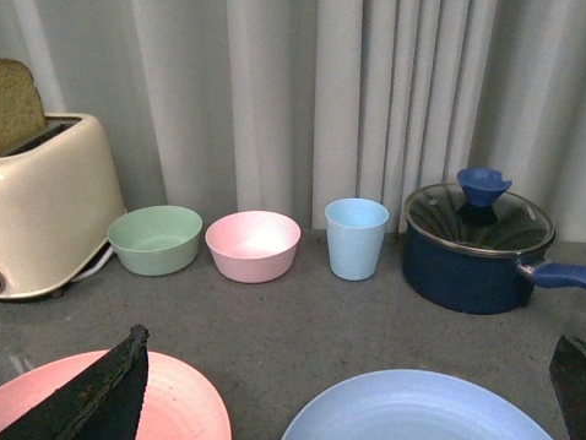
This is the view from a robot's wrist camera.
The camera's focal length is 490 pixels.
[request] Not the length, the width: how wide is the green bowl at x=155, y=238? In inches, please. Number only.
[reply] 4.3
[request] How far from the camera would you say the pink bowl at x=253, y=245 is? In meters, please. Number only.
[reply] 0.645
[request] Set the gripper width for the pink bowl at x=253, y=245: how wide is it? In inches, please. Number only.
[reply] 4.4
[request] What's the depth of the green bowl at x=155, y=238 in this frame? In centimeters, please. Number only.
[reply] 65.9
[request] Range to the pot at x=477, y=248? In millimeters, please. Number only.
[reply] 506
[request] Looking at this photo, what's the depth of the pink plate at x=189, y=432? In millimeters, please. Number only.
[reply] 388
